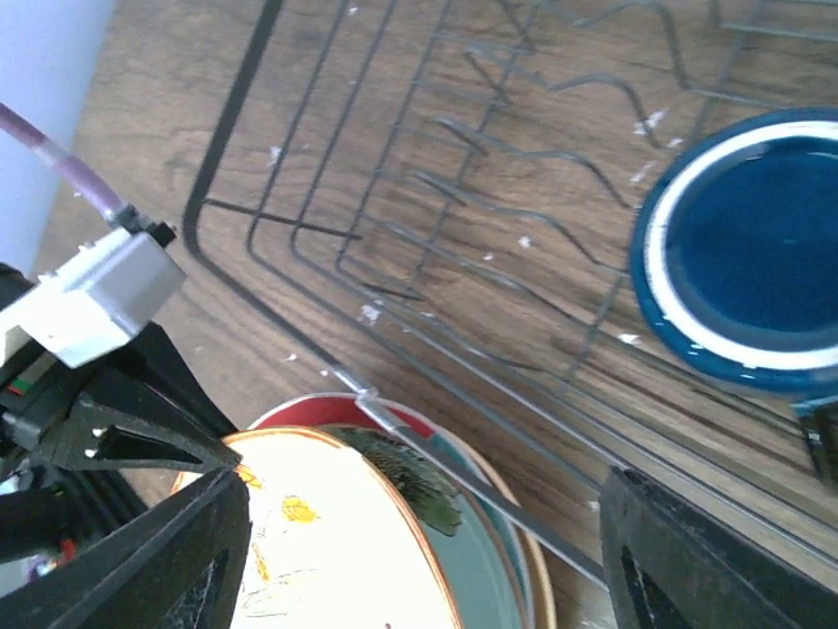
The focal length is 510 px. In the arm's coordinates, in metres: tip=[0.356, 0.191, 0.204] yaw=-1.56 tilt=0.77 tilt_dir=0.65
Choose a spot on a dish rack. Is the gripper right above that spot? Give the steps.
Dish rack: pixel (411, 157)
Going straight down, the gripper lands at: (613, 432)
Error right in the image ≈ -0.116 m
Error up in the image ≈ 0.173 m
Image right, in the arm's axes = (cos(yaw), sin(yaw)) = (cos(-1.56), sin(-1.56)) = (0.011, -1.000)
Image up, in the arm's axes = (-sin(yaw), cos(yaw)) = (1.000, 0.011)
Move = error right × image right + error up × image up = -0.116 × (0.011, -1.000) + 0.173 × (1.000, 0.011) = (0.172, 0.118) m
New position = tip + move = (0.356, 0.191) + (0.172, 0.118) = (0.528, 0.309) m
Length of the move = √(0.172² + 0.118²) = 0.209 m
Lined up (within 0.02 m)? 0.209 ≥ 0.02, so no
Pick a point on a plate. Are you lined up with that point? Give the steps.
Plate: pixel (735, 256)
Going straight down, the gripper lands at: (613, 432)
Error right in the image ≈ 0.056 m
Error up in the image ≈ 0.058 m
Image right, in the arm's axes = (cos(yaw), sin(yaw)) = (cos(-1.56), sin(-1.56)) = (0.011, -1.000)
Image up, in the arm's axes = (-sin(yaw), cos(yaw)) = (1.000, 0.011)
Move = error right × image right + error up × image up = 0.056 × (0.011, -1.000) + 0.058 × (1.000, 0.011) = (0.059, -0.055) m
New position = tip + move = (0.356, 0.191) + (0.059, -0.055) = (0.415, 0.136) m
Length of the move = √(0.059² + (-0.055)²) = 0.081 m
Lined up (within 0.02 m)? 0.081 ≥ 0.02, so no
